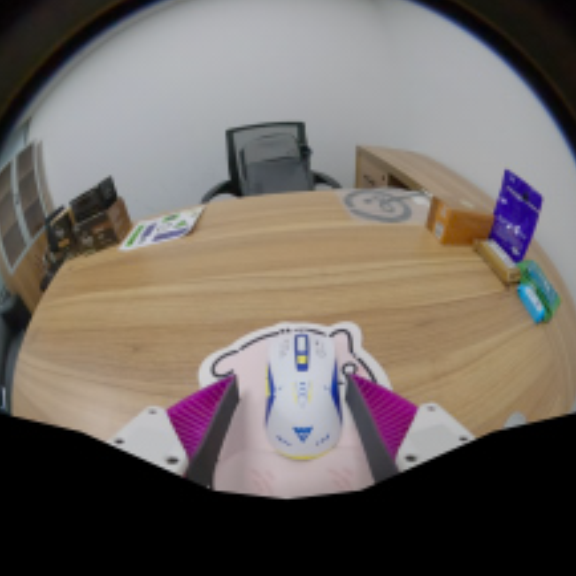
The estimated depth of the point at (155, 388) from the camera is 0.21 metres.
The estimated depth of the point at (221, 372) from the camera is 0.22 metres.
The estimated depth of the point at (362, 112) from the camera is 1.20 metres.
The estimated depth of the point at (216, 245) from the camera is 0.40 metres.
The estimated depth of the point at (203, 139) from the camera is 1.28 metres.
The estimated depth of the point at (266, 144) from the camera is 0.98 metres.
